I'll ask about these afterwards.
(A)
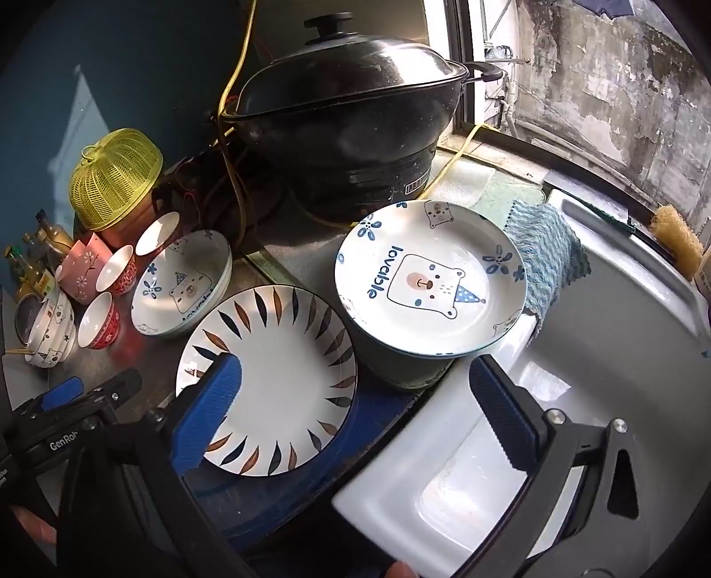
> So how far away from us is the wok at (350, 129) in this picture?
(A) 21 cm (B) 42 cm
A
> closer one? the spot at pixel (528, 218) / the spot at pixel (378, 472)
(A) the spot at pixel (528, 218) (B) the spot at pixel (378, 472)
B
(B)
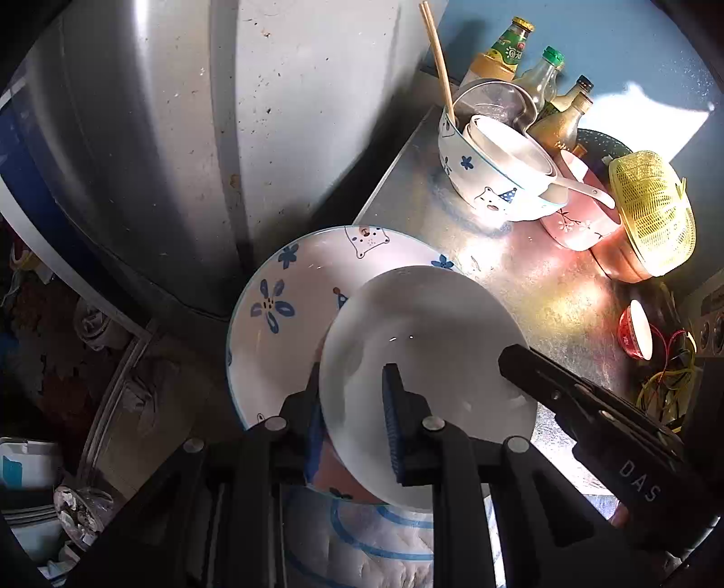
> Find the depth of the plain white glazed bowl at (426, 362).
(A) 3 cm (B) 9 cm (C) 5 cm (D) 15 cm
D
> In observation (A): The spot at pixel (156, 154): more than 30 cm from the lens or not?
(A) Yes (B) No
A
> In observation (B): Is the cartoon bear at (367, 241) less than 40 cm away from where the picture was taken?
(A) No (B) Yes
B
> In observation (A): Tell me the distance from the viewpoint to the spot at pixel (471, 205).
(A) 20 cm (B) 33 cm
B
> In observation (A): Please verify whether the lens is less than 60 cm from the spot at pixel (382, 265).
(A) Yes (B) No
A
